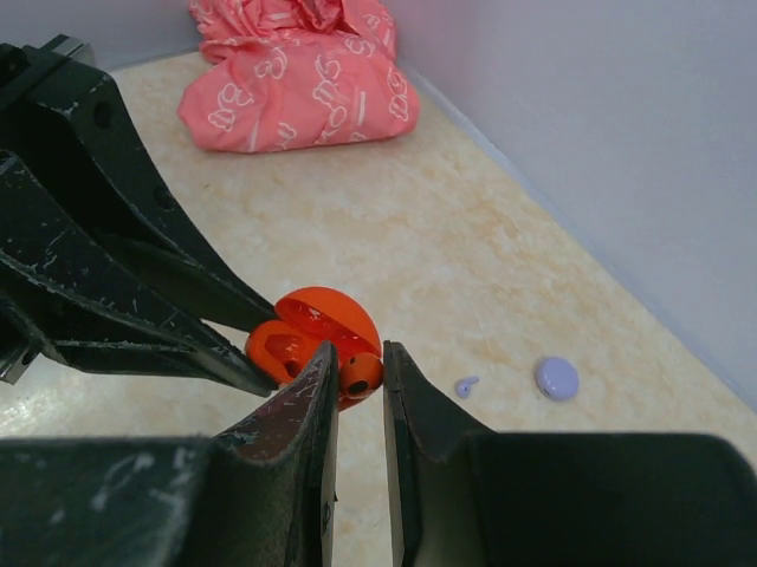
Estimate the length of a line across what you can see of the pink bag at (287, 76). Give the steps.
Real span ≈ 24.6 cm
Edge pixels: (202, 76), (403, 76)
Span in the image = 403 − 202 = 201 px
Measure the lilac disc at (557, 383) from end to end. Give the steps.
Real span ≈ 4.8 cm
Edge pixels: (557, 357), (557, 399)
Span in the image = 399 − 357 = 42 px
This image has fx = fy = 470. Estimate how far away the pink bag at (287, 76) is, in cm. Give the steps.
Depth = focal length × real span ÷ span in the image = 470 × 24.6 ÷ 201 = 57.5 cm
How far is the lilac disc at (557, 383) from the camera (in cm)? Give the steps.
Depth = focal length × real span ÷ span in the image = 470 × 4.8 ÷ 42 = 53.7 cm
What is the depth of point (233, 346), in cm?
17.3
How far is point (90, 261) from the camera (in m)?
0.13
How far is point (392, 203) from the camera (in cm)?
59.8
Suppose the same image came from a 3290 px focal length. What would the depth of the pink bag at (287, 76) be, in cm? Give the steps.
Depth = focal length × real span ÷ span in the image = 3290 × 24.6 ÷ 201 = 402.7 cm
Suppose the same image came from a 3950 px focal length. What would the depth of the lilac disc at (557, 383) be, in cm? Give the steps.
Depth = focal length × real span ÷ span in the image = 3950 × 4.8 ÷ 42 = 451.4 cm
